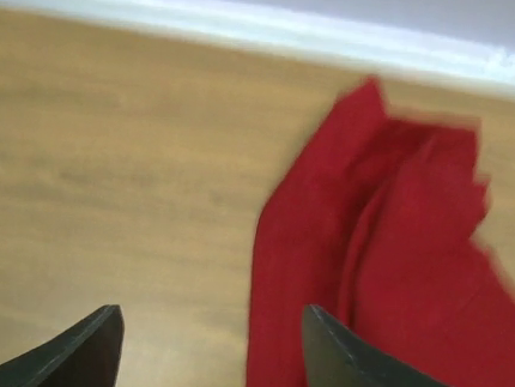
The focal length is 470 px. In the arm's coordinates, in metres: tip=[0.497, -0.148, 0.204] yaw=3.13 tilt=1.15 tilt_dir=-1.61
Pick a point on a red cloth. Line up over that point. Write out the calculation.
Red cloth: at (367, 225)
Going straight down, the gripper lands at: (209, 359)
Gap right in the image ≈ 0.111 m
Gap up in the image ≈ 0.090 m
Image right, in the arm's axes = (cos(yaw), sin(yaw)) = (cos(3.13), sin(3.13)) = (-1.000, 0.012)
Image up, in the arm's axes = (-sin(yaw), cos(yaw)) = (-0.012, -1.000)
Move = gap right × image right + gap up × image up = 0.111 × (-1.000, 0.012) + 0.090 × (-0.012, -1.000) = (-0.112, -0.089) m
New position = tip + move = (0.497, -0.148) + (-0.112, -0.089) = (0.385, -0.237) m
Length of the move = √((-0.112)² + (-0.089)²) = 0.143 m
Lined up before the move (within 0.02 m)? 0.143 ≥ 0.02, so no
